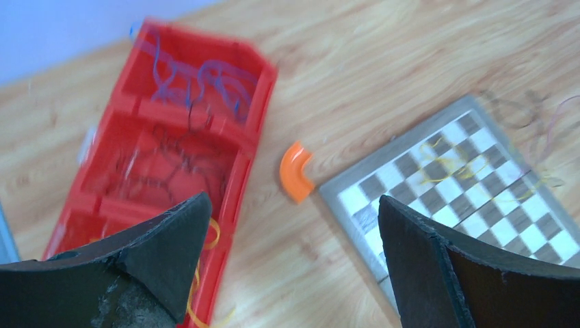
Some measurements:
Ignoring sideways offset, the chessboard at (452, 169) is ahead of the fingertips along the gripper's axis by 18 centimetres.
The TCP must translate sideways to align with the chessboard, by 22 centimetres to the right.
